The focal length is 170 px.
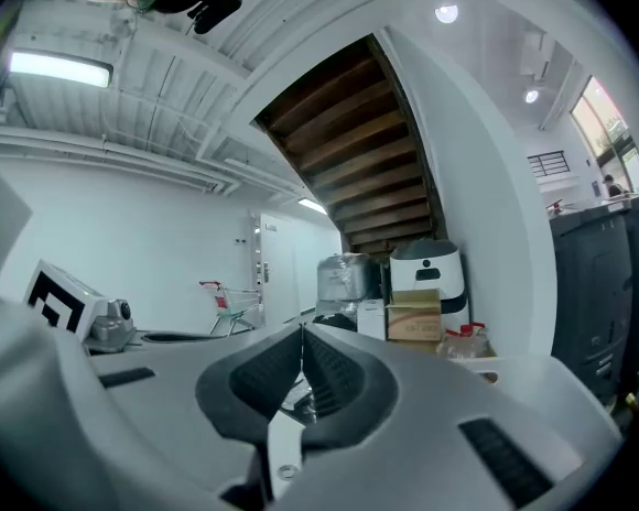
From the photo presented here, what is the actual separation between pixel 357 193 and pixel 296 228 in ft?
6.664

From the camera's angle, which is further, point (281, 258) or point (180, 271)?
point (281, 258)

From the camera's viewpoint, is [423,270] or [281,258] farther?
[281,258]

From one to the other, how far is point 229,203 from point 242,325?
195.6 cm

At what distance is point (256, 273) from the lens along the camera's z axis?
260.0 centimetres

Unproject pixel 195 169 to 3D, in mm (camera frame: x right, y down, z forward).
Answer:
(-1471, -1021, 1514)

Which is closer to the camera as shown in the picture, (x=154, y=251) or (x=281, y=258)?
(x=154, y=251)

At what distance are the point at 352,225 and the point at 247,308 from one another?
1.987 m

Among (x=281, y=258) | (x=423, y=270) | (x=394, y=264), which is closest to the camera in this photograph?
(x=423, y=270)

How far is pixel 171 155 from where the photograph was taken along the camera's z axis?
1.474 m

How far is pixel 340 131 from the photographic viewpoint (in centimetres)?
136.3

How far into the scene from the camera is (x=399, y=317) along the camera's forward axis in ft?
3.082

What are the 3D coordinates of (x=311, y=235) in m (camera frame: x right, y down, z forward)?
(-0.200, -0.498, 4.016)

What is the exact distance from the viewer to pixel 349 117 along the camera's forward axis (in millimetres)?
1192

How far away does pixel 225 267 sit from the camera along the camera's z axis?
222.1cm

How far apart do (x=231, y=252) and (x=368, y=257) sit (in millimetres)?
1951

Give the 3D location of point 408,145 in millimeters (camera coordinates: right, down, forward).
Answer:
(838, -988, 1260)

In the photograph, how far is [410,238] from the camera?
85.30 inches

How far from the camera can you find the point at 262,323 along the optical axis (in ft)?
8.330

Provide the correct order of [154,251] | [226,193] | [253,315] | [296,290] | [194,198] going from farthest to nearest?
[296,290] → [253,315] → [226,193] → [194,198] → [154,251]

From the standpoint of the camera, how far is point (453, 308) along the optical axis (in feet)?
3.078

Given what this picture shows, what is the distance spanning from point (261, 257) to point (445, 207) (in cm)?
265.8

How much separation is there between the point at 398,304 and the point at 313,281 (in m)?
2.958
